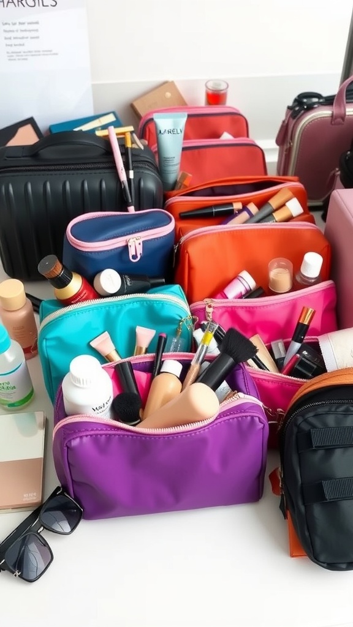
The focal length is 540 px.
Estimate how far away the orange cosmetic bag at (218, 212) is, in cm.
69.6
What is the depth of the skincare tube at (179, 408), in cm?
50.4
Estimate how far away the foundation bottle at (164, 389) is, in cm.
55.3
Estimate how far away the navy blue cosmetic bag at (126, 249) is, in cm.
65.0
